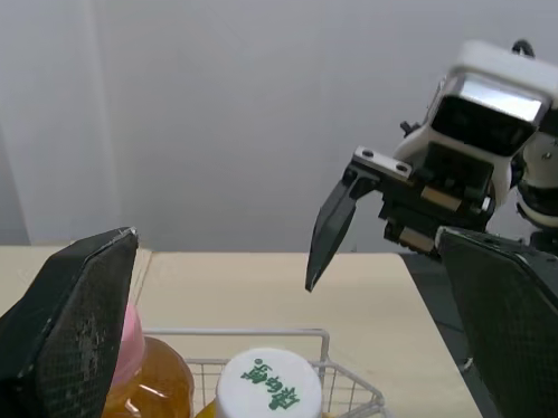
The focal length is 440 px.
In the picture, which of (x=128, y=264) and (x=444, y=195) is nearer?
(x=128, y=264)

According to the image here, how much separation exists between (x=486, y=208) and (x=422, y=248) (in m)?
0.035

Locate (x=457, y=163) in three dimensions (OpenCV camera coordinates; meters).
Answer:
(0.085, -0.022, 0.213)

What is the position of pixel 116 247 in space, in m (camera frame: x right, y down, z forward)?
(-0.032, 0.008, 0.085)

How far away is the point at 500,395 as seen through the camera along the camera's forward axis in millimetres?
79

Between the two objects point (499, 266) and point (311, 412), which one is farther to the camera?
point (311, 412)

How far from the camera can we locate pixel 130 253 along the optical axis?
95 millimetres

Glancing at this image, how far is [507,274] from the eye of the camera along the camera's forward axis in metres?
0.077

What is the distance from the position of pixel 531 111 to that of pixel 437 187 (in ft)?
0.188

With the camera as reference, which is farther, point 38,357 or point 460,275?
point 460,275

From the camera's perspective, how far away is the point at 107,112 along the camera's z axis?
3.246 ft

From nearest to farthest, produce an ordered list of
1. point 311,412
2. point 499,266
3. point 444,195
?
point 499,266, point 311,412, point 444,195

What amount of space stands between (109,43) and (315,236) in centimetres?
88.7

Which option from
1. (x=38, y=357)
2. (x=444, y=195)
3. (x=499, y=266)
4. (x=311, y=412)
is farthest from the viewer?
(x=444, y=195)

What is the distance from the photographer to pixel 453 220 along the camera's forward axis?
0.213 metres

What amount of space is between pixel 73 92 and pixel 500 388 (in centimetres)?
97.4

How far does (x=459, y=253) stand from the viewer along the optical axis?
0.311 feet

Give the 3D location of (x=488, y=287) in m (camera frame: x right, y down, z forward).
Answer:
(0.038, 0.014, 0.083)

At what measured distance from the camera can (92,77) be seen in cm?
91.9

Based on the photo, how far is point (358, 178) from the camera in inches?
8.51

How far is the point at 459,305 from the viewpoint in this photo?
0.096 meters
